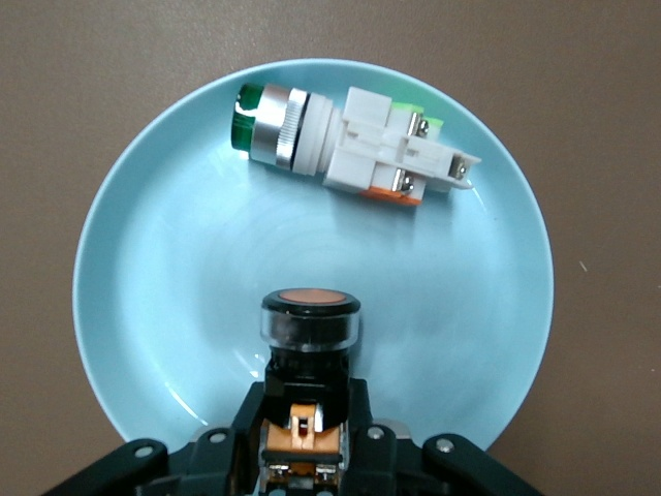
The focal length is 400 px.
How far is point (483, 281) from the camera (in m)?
0.17
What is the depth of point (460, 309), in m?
0.17
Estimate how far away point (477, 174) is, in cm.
15.7
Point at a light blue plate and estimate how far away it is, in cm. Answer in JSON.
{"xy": [196, 229], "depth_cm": 16.0}
